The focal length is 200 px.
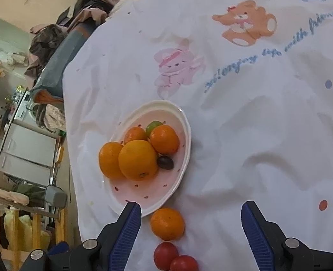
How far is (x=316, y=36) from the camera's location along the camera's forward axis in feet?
0.596

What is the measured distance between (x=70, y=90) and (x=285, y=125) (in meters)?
0.563

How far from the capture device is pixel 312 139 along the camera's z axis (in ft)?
0.532

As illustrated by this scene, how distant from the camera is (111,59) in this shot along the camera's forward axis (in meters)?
0.572

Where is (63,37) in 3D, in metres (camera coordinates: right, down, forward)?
(-0.491, -0.461, 0.748)

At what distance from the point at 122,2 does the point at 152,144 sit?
0.888 metres

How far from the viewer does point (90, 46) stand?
64.8 cm

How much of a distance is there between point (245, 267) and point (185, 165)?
0.140 m

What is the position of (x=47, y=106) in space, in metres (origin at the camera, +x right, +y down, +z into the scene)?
(-0.583, -0.150, 0.830)

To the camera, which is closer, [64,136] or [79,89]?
[79,89]

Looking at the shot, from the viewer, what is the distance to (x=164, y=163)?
285 mm

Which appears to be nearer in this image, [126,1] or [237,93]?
[237,93]

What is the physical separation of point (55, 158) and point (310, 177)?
9.065ft

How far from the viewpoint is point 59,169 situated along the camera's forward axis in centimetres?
221.0

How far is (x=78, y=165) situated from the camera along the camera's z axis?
0.440 metres

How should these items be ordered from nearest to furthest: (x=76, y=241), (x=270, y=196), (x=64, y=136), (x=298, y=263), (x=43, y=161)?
1. (x=298, y=263)
2. (x=270, y=196)
3. (x=76, y=241)
4. (x=43, y=161)
5. (x=64, y=136)

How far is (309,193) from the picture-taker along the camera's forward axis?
0.147 meters
